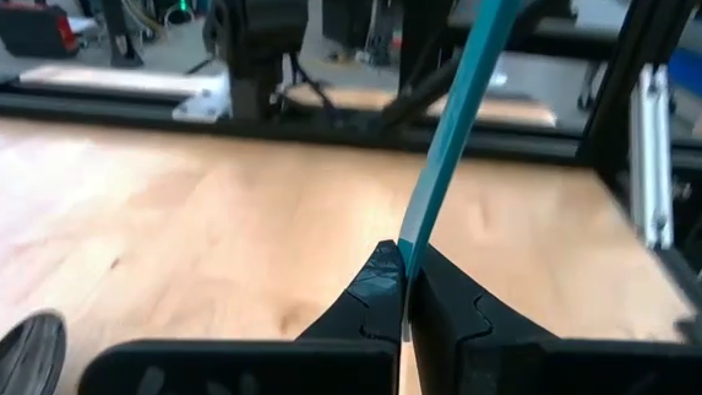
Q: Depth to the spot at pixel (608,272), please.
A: The spot at pixel (608,272) sits about 27.8 centimeters away.
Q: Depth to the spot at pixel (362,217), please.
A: The spot at pixel (362,217) sits about 32.5 centimeters away.
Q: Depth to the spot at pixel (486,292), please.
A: The spot at pixel (486,292) sits about 7.5 centimeters away.
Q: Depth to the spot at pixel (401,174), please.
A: The spot at pixel (401,174) sits about 38.2 centimeters away.
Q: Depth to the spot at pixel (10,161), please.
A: The spot at pixel (10,161) sits about 38.6 centimeters away.
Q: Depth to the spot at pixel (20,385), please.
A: The spot at pixel (20,385) sits about 18.3 centimeters away.
